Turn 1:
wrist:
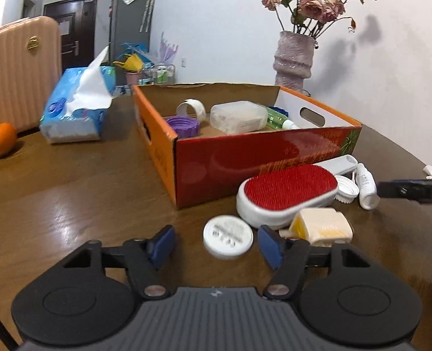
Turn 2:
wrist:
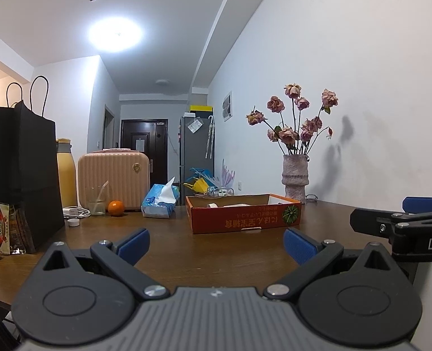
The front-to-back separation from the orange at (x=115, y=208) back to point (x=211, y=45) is 182.7 cm.
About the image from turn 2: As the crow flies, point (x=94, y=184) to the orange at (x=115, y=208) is 15.2 cm.
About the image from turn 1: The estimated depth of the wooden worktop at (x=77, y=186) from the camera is 19.9 cm.
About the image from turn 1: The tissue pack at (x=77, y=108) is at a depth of 23.8 cm.
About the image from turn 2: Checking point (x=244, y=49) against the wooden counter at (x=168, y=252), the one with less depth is the wooden counter at (x=168, y=252).
